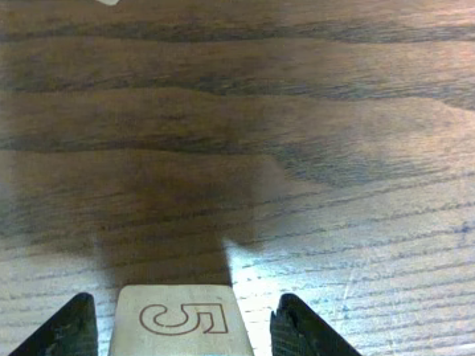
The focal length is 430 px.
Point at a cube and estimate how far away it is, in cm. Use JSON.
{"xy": [180, 352], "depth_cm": 8.6}
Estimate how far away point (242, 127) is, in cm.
10.5
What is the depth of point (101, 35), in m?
0.099
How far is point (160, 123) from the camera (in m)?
0.104
